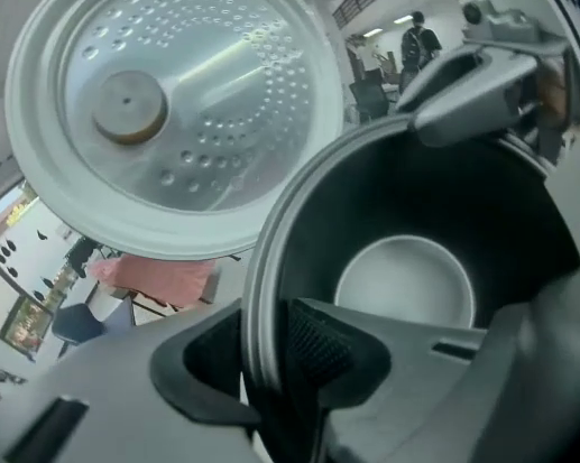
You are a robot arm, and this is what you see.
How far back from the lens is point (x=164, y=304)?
Point (x=164, y=304) sits about 89.1 centimeters away.
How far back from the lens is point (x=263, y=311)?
Point (x=263, y=311) sits about 8.2 centimeters away.
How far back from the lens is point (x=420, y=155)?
Point (x=420, y=155) sits about 11.6 centimeters away.
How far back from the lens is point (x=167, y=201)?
Point (x=167, y=201) sits about 9.0 centimeters away.
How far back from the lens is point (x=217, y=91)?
Point (x=217, y=91) sits about 8.9 centimeters away.
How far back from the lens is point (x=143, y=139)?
Point (x=143, y=139) sits about 6.8 centimeters away.
